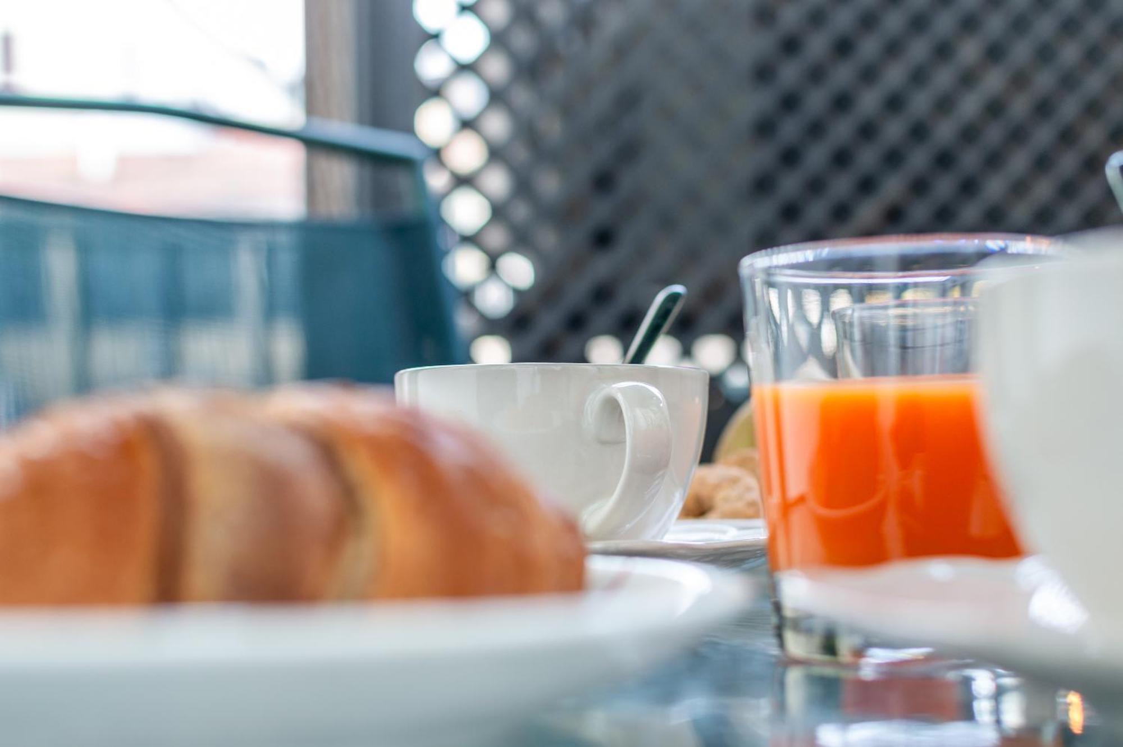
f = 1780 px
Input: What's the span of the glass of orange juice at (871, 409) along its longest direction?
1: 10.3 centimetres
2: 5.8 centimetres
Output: 1
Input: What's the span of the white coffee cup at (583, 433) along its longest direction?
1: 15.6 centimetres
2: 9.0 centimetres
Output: 2
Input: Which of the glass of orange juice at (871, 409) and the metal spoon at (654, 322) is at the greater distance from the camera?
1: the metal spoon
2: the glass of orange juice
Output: 1
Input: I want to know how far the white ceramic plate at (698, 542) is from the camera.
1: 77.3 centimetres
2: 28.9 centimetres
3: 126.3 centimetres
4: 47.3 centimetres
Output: 4
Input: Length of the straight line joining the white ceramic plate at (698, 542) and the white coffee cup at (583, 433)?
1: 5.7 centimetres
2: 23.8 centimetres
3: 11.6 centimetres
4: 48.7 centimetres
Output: 1
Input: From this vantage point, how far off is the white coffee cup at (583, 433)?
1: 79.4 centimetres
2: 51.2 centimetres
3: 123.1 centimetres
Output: 2
